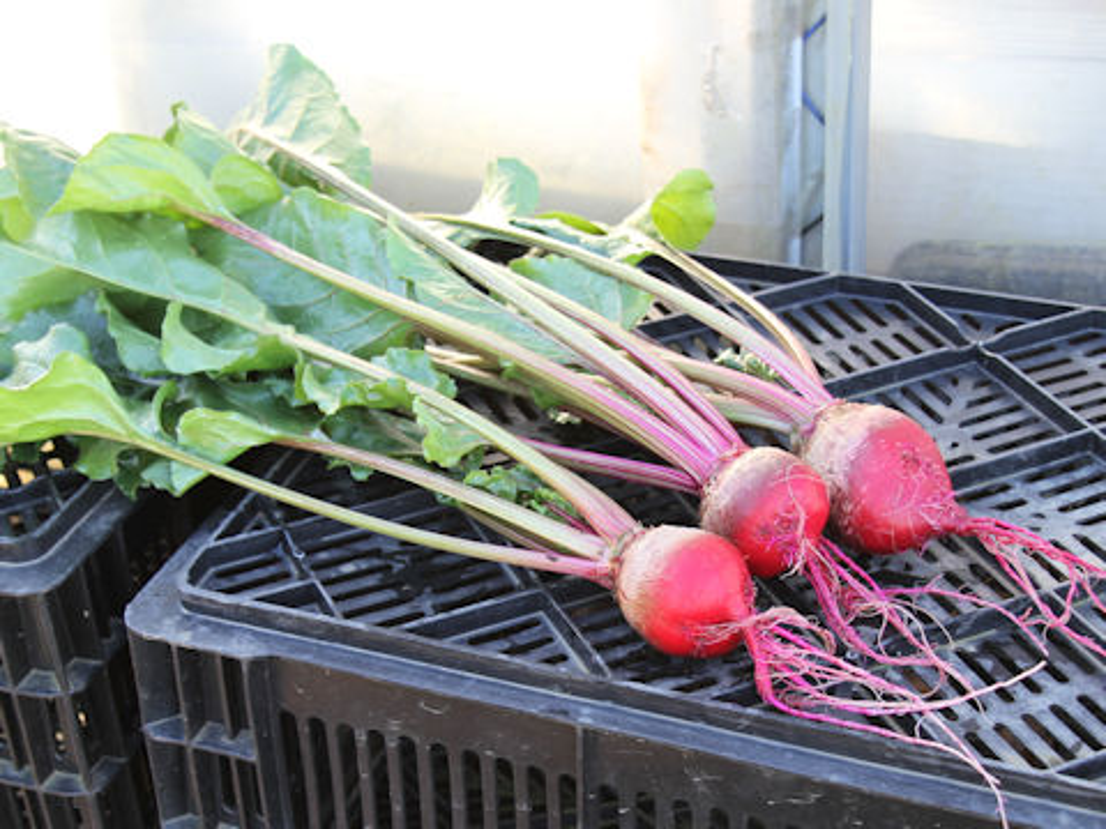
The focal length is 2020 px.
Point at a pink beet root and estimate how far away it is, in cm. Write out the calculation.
Pixel: (881, 477)
Opposite edges: (823, 411), (934, 537)
Apparent size = √((934 - 823)² + (537 - 411)²) = 168 px
Physical size ≈ 8.0 cm
Distance = focal length · physical size / apparent size = 2020 · 8.0 / 168 = 96.2 cm
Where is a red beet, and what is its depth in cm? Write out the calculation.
Pixel: (685, 590)
Opposite edges: (623, 551), (743, 629)
Apparent size = √((743 - 623)² + (629 - 551)²) = 143 px
Physical size ≈ 6.5 cm
Distance = focal length · physical size / apparent size = 2020 · 6.5 / 143 = 91.8 cm
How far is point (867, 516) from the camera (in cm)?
96.2
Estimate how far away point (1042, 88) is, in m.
1.219
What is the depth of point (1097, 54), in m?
1.197
